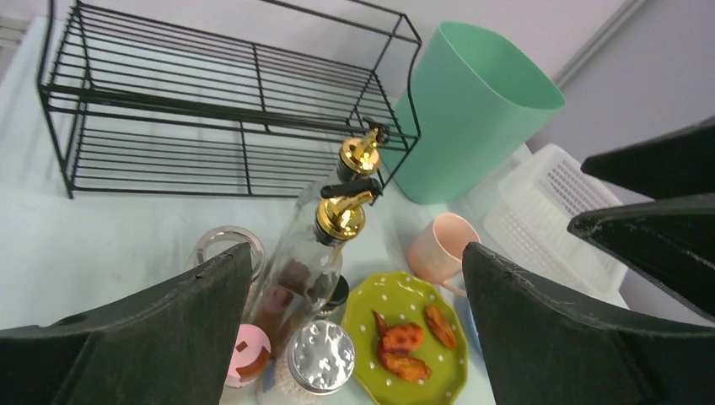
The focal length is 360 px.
Along the camera's depth axis, the pink cup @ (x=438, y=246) relative to the gold-capped bottle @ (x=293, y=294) is farther.
From the jaws, the pink cup is off to the right as seen in the photo.
The sideways direction that takes the gripper toward the gold-capped bottle is left.
